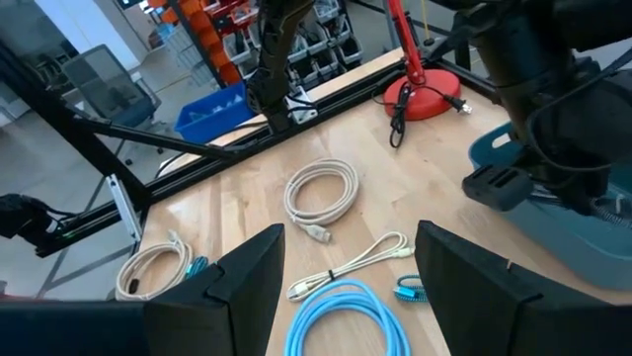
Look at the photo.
Straight-line distance, the surface at <154, 258> to the surface at <617, 279>: sixty-five centimetres.
The range from the camera to the surface at <154, 258> is fifty-eight centimetres.
The surface at <99, 196> has a depth from the camera of two hundred eighty-six centimetres.
The surface at <72, 185> lies at roughly three hundred twenty centimetres from the camera.
The distance from the camera to the surface at <355, 246> is forty-four centimetres.
The camera is separated from the surface at <617, 279> by twenty-eight centimetres.
Of the surface at <396, 147> and the surface at <488, 278>, the camera is farther from the surface at <396, 147>.
The real-world distance between the surface at <72, 185> and the surface at <355, 246> is approximately three hundred seventy-four centimetres.
